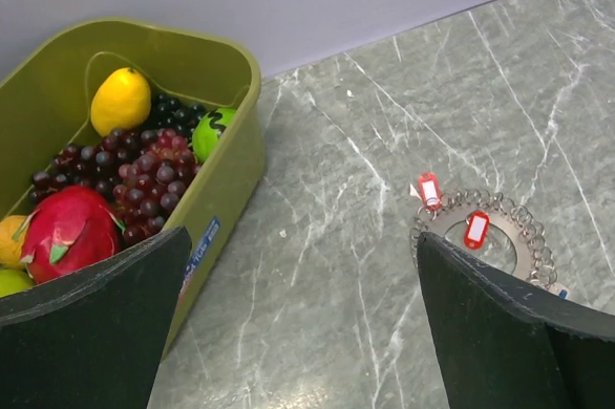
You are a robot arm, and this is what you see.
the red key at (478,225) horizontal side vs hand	right
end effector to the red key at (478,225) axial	8.1 in
